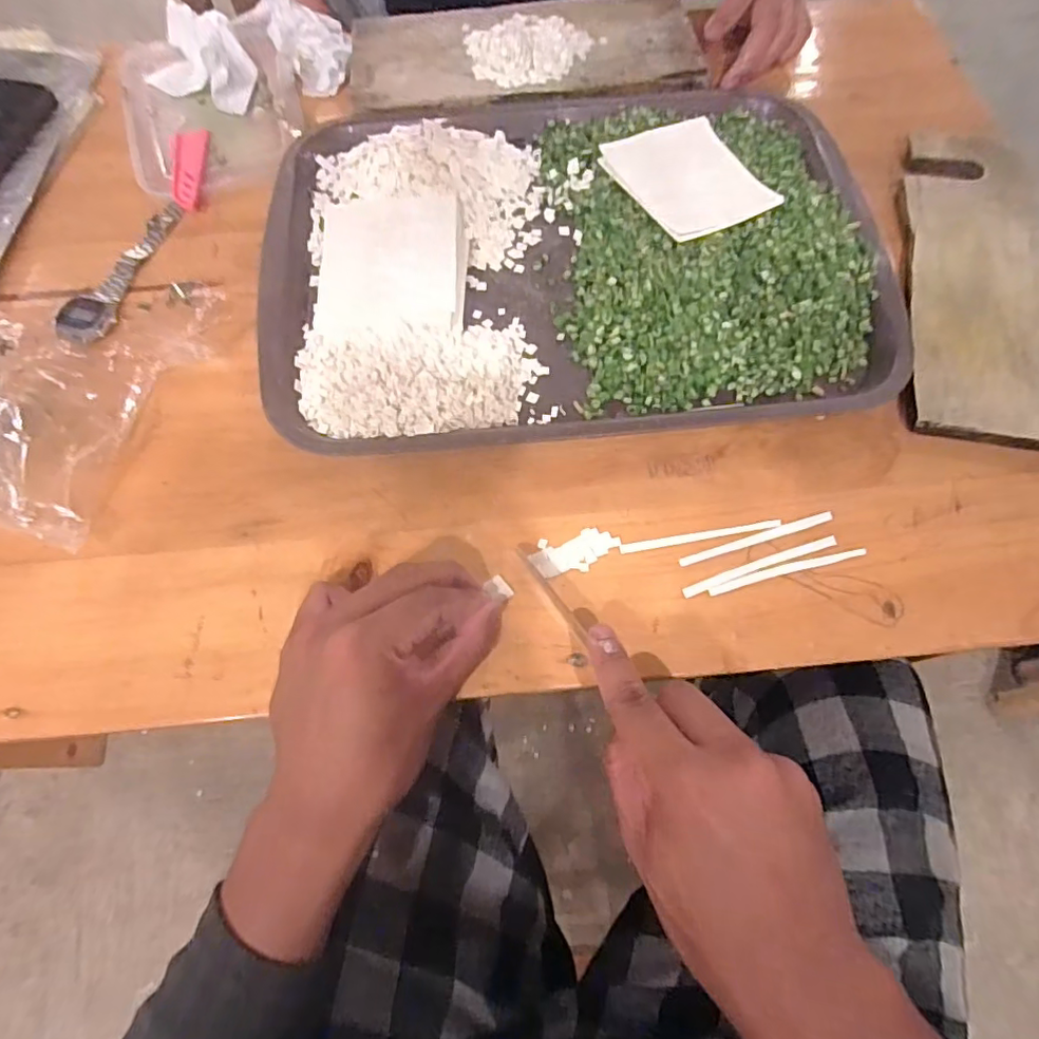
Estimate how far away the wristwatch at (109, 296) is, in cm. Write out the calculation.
Edges: (59, 336), (183, 213)
Real span ≈ 12.5 cm
Apparent span = √((183 − 59)² + (336 − 213)²) = 175 px
Focal length ≈ 590 px
Distance = focal length × real span / apparent span = 590 × 12.5 / 175 = 42.1 cm
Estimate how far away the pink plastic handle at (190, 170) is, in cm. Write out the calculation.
Edges: (194, 130), (184, 211)
Real span ≈ 6.4 cm
Apparent span = √((194 − 184)² + (211 − 130)²) = 82 px
Distance = focal length × real span / apparent span = 590 × 6.4 / 82 = 46.0 cm
